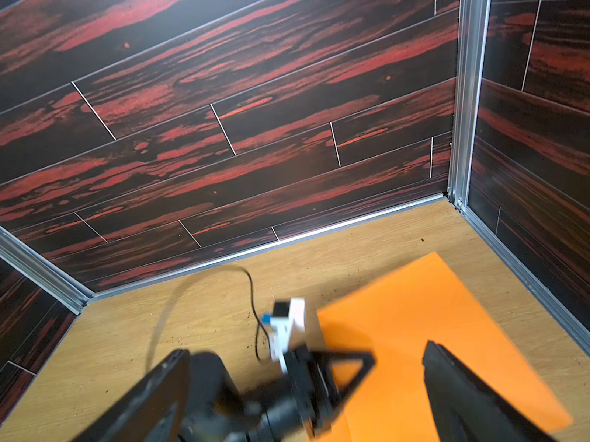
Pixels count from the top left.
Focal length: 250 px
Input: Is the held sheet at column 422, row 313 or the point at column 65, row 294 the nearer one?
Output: The held sheet at column 422, row 313
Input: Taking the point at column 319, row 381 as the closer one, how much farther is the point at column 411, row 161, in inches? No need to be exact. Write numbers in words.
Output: Fourteen inches
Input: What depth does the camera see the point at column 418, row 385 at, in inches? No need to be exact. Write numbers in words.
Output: Eleven inches
